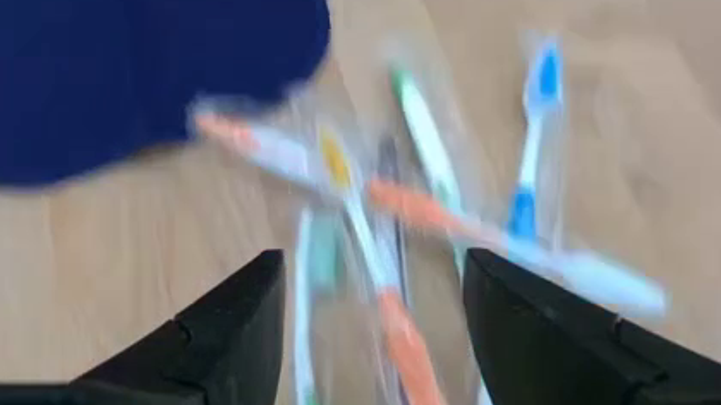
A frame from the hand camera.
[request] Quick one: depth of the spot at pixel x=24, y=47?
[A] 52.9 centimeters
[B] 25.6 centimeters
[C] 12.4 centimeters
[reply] [B] 25.6 centimeters
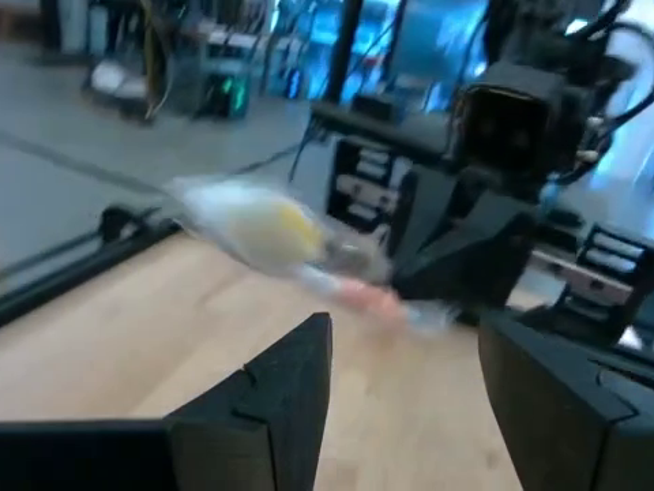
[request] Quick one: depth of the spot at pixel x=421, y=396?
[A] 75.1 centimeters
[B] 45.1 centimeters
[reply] [B] 45.1 centimeters
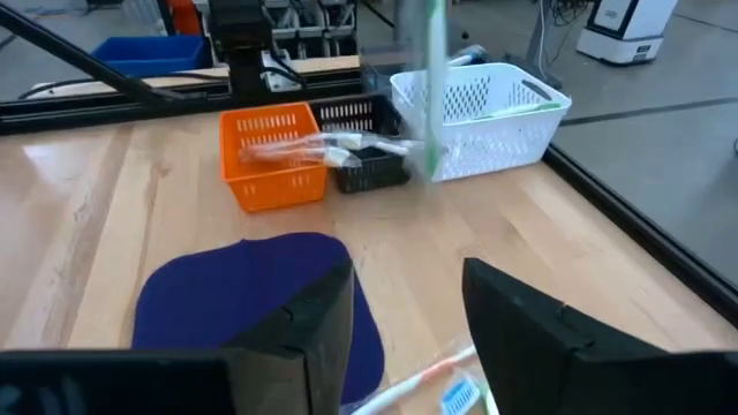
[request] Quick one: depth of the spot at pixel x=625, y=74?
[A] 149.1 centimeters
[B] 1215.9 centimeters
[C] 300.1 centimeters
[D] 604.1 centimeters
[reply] [C] 300.1 centimeters
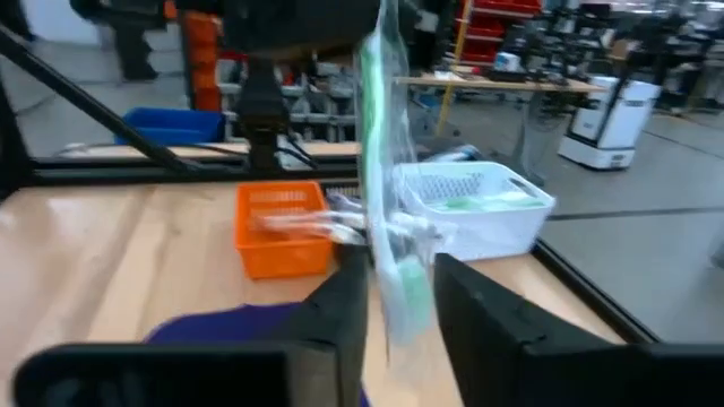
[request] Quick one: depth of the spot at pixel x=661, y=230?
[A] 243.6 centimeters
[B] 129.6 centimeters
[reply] [A] 243.6 centimeters
